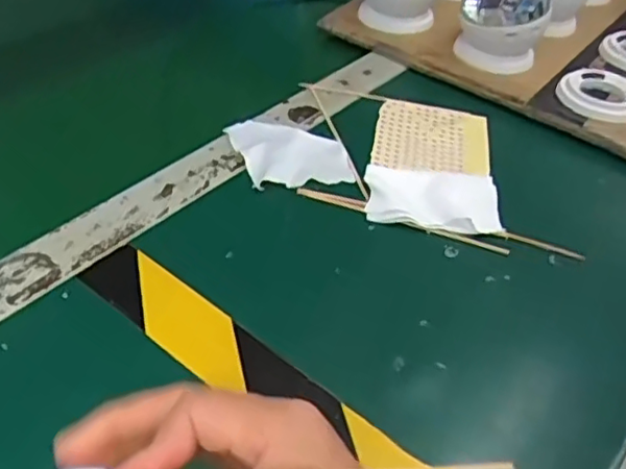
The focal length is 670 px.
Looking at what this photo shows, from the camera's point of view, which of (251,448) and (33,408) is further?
(33,408)

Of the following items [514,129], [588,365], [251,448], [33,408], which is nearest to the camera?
[251,448]

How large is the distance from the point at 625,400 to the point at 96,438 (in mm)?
567

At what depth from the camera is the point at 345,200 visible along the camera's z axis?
1.525 feet

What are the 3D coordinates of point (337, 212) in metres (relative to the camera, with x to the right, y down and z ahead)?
(0.017, -0.016, 0.462)

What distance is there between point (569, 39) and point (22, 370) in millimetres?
607

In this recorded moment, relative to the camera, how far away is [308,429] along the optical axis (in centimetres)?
23.4

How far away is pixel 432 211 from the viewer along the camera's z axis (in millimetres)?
450

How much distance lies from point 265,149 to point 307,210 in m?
0.058

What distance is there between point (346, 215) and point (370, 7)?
0.291 m

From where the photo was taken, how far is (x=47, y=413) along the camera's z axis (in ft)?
1.109

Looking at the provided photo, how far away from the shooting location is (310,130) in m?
0.536

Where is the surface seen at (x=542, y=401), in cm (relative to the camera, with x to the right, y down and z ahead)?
(23.3, 17.0, 67.7)

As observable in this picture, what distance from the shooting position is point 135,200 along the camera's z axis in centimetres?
45.4

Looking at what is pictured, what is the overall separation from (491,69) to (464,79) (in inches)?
1.53

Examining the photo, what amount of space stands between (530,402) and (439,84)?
0.333 metres

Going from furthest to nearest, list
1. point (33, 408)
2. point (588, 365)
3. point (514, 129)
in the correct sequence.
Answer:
point (588, 365), point (514, 129), point (33, 408)

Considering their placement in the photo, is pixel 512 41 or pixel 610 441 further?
pixel 610 441

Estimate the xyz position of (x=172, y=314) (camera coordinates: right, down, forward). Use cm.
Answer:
(-7.8, 4.4, 38.0)

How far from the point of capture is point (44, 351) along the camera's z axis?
1.179 ft

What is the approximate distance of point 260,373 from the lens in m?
0.356

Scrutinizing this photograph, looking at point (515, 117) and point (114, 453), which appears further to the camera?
point (515, 117)

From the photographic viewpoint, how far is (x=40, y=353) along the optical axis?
358 mm
